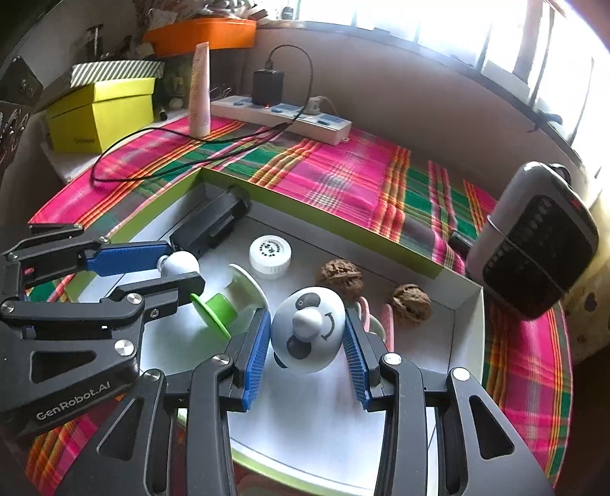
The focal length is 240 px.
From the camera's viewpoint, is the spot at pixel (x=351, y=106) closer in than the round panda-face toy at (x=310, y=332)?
No.
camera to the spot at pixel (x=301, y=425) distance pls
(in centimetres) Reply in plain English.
The spot at pixel (x=301, y=425) has a depth from the camera of 9.9 centimetres.
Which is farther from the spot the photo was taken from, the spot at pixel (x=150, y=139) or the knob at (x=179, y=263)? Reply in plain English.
As for the spot at pixel (x=150, y=139) and the knob at (x=179, y=263), the farther away is the spot at pixel (x=150, y=139).
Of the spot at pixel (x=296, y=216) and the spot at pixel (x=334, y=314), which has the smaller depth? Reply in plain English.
Of the spot at pixel (x=296, y=216) and the spot at pixel (x=334, y=314), the lower depth value goes to the spot at pixel (x=334, y=314).
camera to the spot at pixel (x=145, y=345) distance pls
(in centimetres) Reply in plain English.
The depth at the spot at pixel (x=145, y=345) is 11.0 centimetres.
